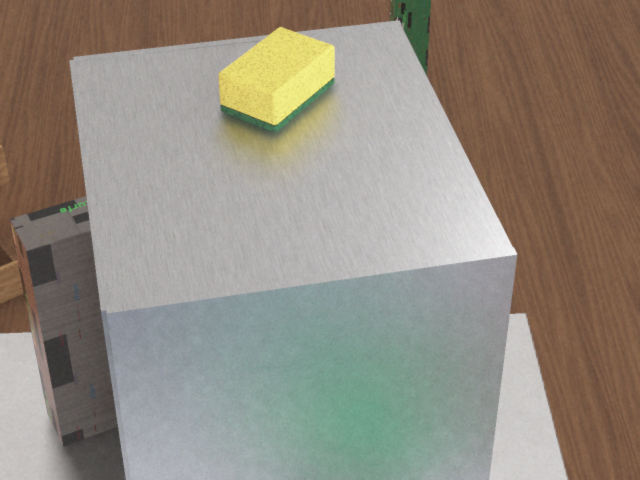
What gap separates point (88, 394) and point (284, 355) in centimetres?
52.1

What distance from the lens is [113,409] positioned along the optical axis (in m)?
1.438

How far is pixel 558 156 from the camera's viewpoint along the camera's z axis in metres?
3.269

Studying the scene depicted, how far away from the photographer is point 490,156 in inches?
128.70

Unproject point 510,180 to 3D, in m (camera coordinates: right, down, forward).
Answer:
(0.460, -0.144, 3.194)

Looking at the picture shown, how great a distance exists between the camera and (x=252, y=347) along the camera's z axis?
3.052ft

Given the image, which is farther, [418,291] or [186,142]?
[186,142]

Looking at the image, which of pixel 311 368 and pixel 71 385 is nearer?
pixel 311 368

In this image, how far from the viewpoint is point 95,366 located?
1.387 meters

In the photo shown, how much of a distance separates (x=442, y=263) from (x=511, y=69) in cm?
272.9

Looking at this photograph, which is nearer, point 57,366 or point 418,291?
point 418,291

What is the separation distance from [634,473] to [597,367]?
0.920ft

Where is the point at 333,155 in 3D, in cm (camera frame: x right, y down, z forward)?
(1.0, -6.5, 101.8)

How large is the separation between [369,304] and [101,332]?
509 millimetres

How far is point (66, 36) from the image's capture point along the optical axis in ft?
12.156

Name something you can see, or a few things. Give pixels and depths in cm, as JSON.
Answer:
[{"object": "sponge", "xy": [277, 79], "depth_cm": 103.1}]

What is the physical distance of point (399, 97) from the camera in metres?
1.078

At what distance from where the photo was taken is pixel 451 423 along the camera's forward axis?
3.373 feet
